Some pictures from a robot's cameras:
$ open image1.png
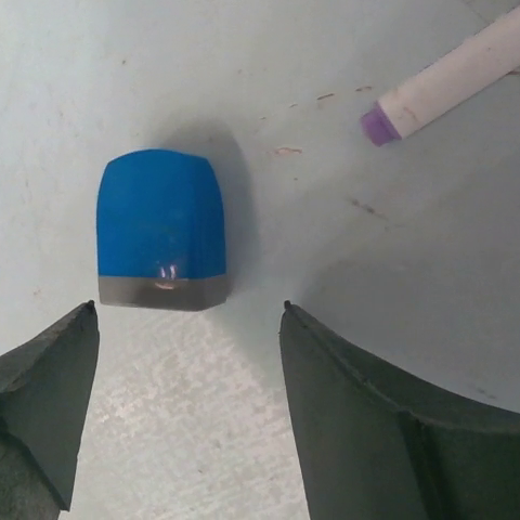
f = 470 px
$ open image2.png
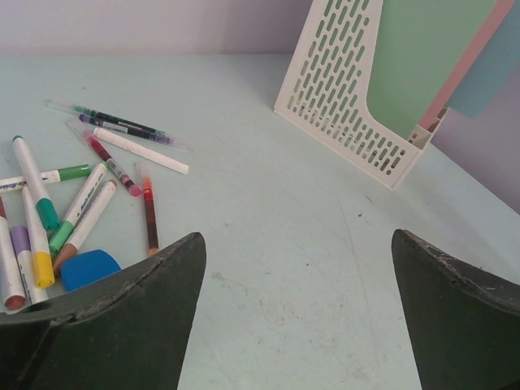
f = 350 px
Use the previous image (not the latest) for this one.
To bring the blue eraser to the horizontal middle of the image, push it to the right.
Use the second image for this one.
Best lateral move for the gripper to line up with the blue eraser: left.
